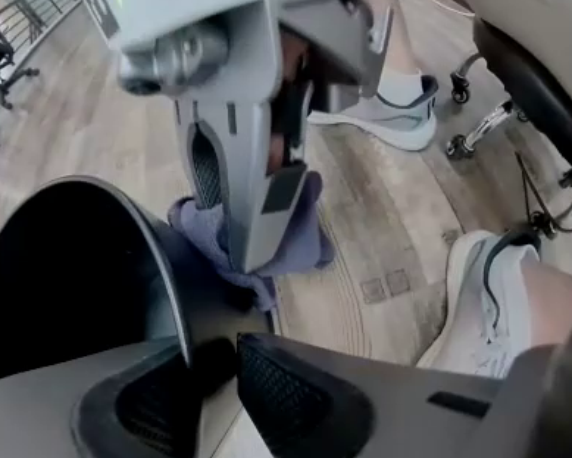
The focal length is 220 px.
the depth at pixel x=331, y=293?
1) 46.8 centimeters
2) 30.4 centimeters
2
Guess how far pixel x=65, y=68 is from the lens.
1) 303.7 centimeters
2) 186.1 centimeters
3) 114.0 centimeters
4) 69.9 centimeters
4
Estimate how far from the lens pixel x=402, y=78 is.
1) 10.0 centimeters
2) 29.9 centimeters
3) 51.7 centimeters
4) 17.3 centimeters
2
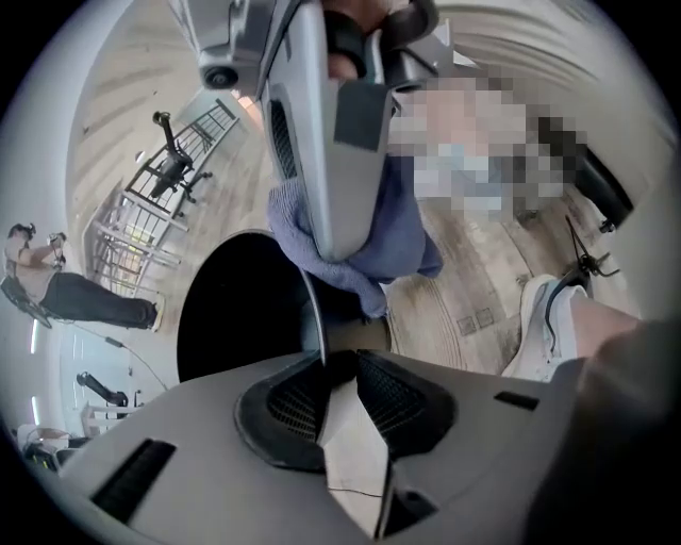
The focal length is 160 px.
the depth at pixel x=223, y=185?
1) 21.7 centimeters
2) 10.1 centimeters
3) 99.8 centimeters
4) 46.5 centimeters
3
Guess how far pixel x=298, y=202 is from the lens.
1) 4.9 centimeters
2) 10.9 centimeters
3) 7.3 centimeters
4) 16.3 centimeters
3
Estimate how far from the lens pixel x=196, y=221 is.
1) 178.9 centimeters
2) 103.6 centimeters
2
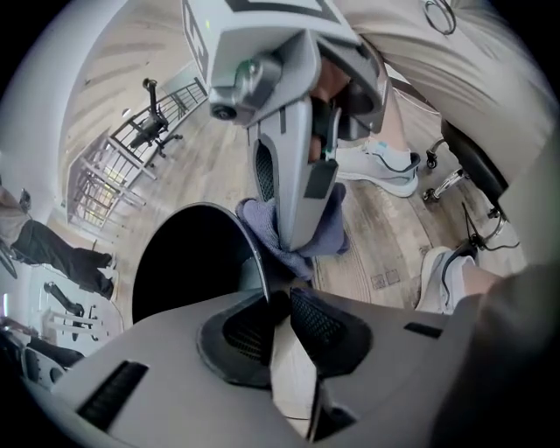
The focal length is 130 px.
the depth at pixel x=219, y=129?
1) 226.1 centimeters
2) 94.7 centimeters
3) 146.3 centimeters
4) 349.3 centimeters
2
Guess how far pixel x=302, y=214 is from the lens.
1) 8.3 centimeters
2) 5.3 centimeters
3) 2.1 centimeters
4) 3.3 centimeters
1
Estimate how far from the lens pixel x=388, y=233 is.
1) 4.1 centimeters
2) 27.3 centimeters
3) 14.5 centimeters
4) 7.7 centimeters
2
